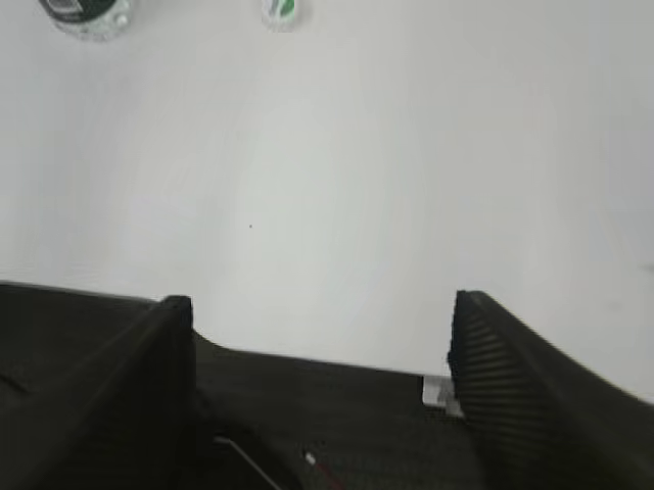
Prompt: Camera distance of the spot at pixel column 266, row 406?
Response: Maybe 80.7 centimeters.

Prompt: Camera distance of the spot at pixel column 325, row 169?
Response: Maybe 35.1 centimeters.

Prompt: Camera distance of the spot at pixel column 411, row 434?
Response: Maybe 80.1 centimeters.

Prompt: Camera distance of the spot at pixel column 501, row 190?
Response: Maybe 34.7 centimeters.

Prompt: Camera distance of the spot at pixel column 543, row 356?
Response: Maybe 8.8 centimeters.

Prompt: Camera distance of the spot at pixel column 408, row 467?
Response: Maybe 78.5 centimeters.

